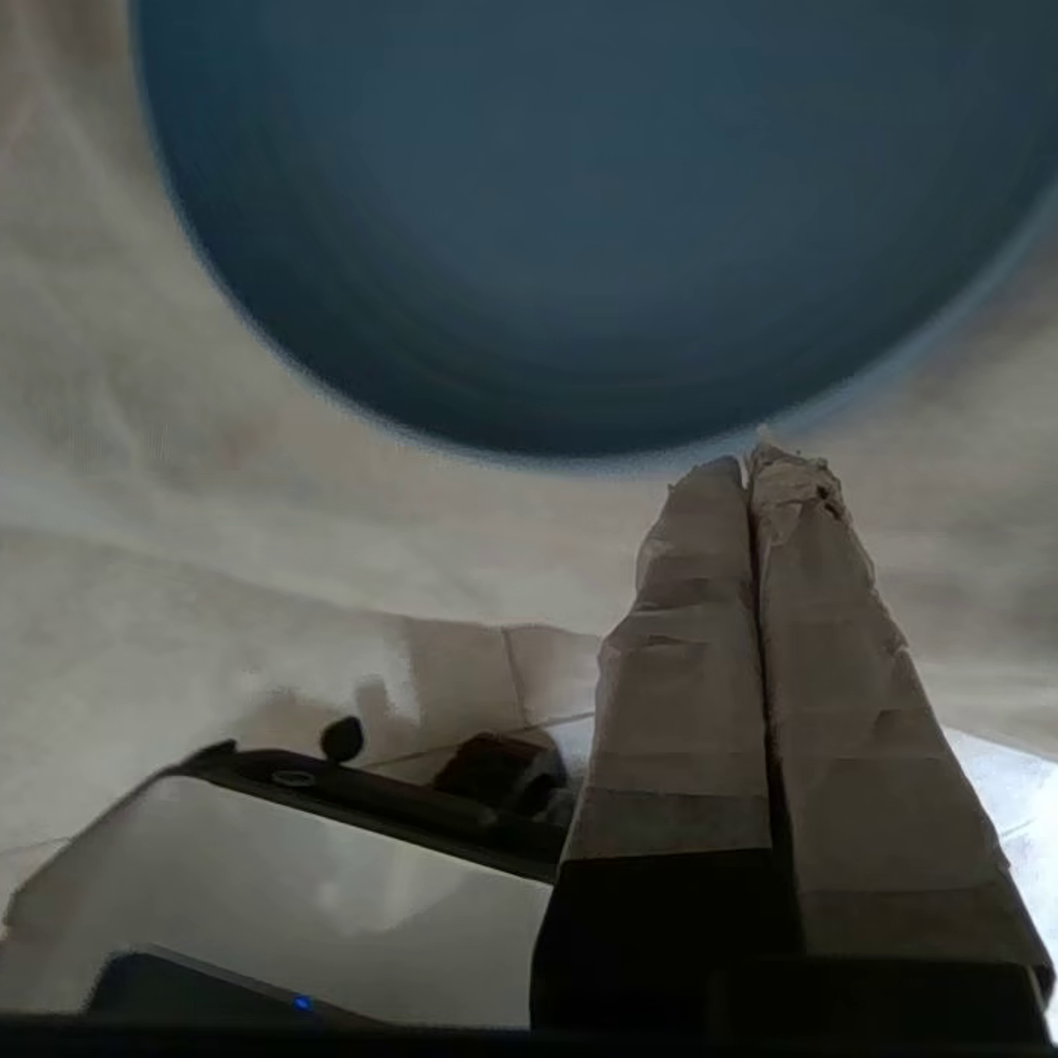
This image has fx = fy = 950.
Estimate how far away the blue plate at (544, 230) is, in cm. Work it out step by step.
True size ≈ 16.7 cm
Opposite edges: (188, 230), (1030, 230)
Apparent size = 1030 − 188 = 842 px
Distance from the camera = focal length × true size ÷ apparent size = 950 × 16.7 ÷ 842 = 18.8 cm
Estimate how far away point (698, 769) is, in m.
0.08
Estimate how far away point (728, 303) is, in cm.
19.0
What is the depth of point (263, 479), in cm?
22.9
